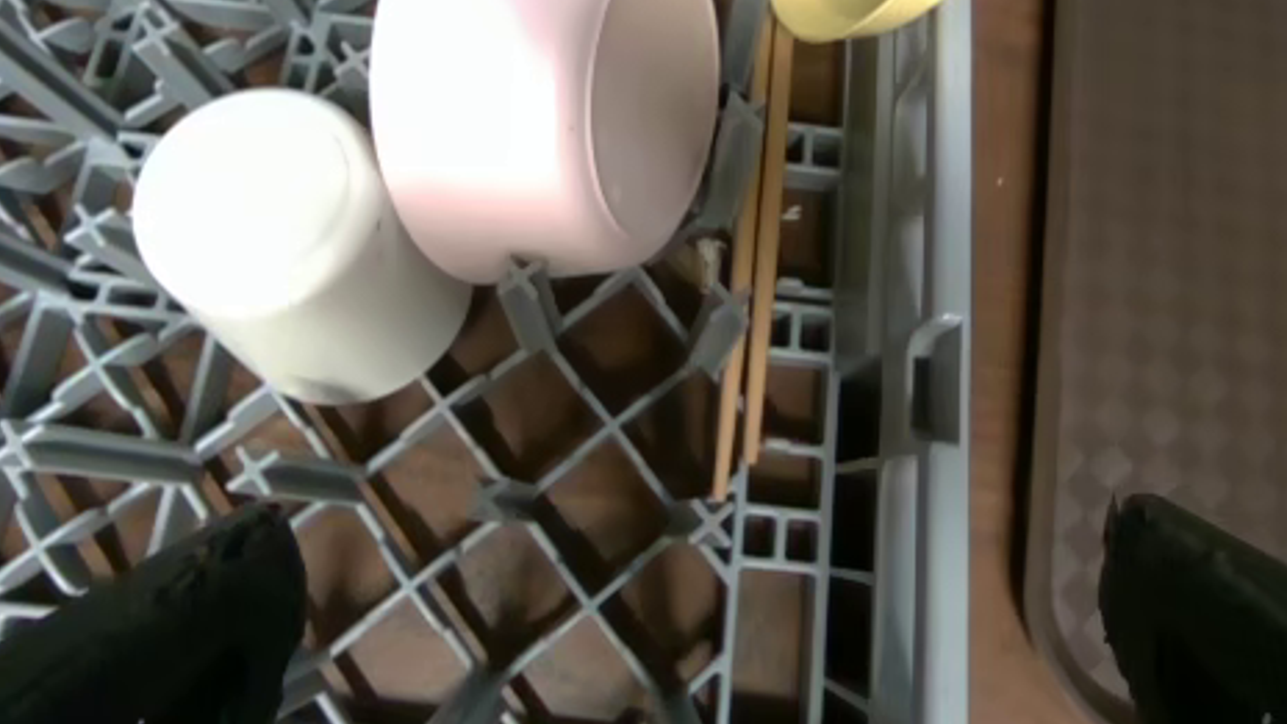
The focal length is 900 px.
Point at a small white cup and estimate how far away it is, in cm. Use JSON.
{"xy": [278, 251], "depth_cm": 20.5}
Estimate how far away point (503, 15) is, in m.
0.204
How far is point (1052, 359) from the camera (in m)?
0.323
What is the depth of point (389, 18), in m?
0.206
